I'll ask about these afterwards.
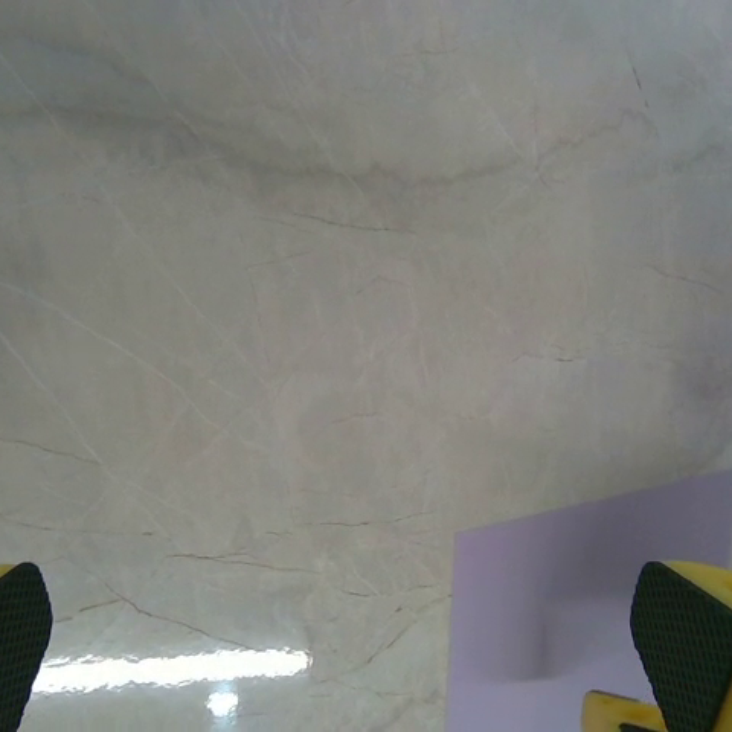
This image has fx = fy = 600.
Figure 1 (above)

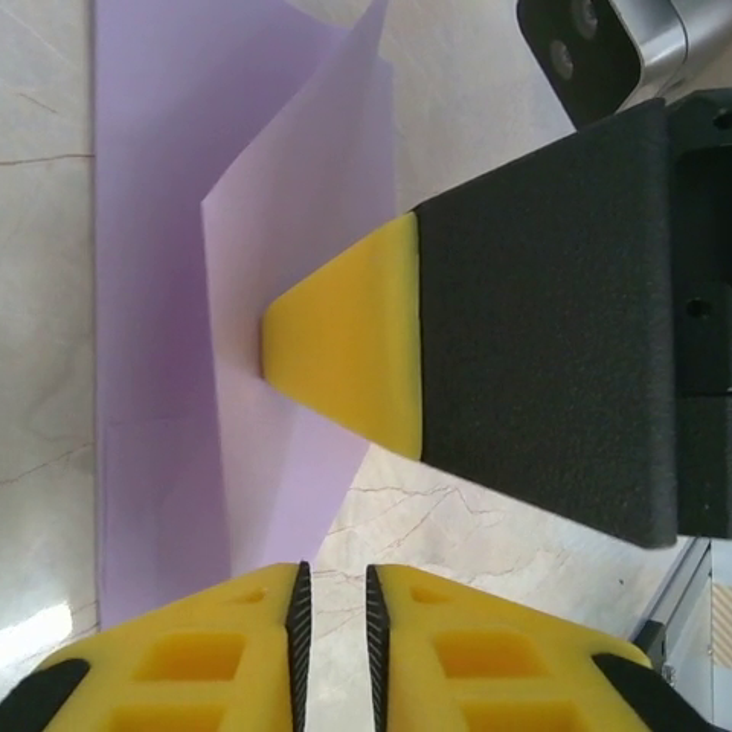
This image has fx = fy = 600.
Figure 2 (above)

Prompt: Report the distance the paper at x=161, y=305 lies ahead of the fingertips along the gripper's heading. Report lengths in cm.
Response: Approximately 5.0 cm

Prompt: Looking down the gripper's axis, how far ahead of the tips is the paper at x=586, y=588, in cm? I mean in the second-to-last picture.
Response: Approximately 11.7 cm

